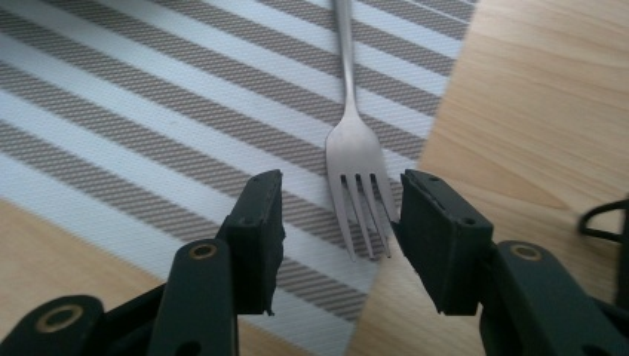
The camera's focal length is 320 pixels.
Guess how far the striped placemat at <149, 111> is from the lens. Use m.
0.136
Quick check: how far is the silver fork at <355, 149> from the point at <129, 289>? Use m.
0.101
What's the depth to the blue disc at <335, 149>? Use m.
No blue disc visible.
